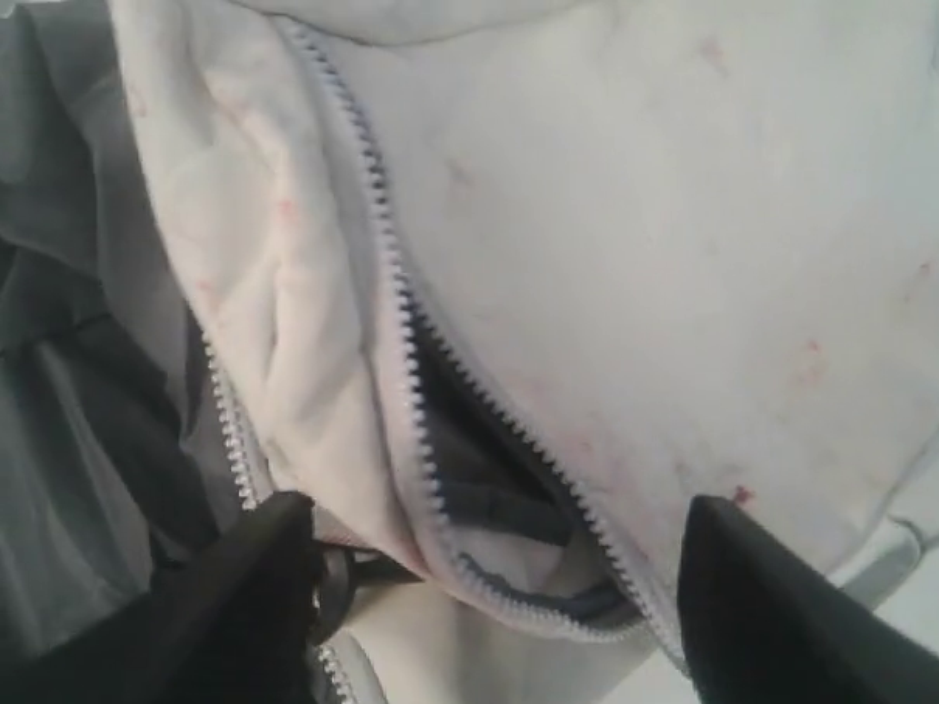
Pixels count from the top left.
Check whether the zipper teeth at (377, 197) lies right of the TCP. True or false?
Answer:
false
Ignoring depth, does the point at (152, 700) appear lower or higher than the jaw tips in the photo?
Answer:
lower
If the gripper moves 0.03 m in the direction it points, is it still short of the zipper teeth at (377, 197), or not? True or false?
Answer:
true
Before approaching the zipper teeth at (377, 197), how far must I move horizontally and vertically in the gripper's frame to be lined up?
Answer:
0.028 m left, 0.041 m up
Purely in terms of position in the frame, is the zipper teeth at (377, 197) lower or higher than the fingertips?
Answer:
higher
